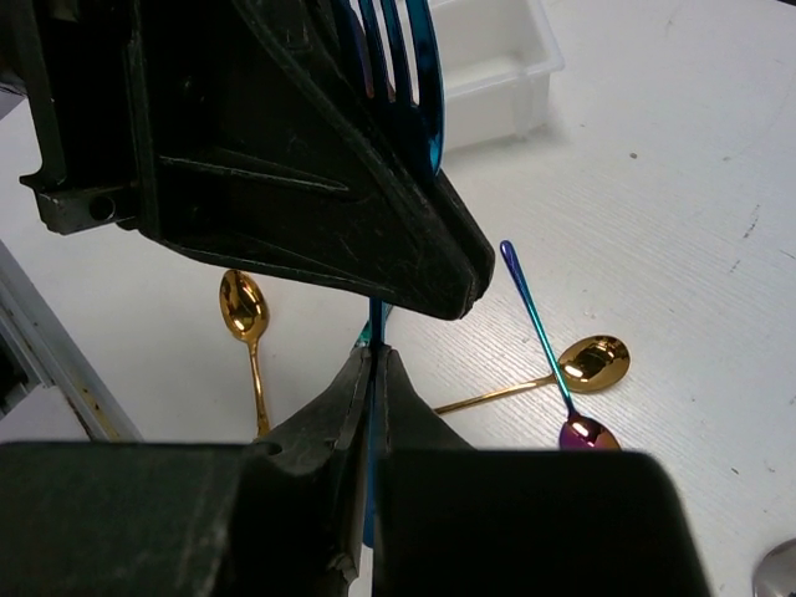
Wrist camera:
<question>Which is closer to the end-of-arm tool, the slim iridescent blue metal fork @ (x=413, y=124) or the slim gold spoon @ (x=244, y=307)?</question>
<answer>slim iridescent blue metal fork</answer>
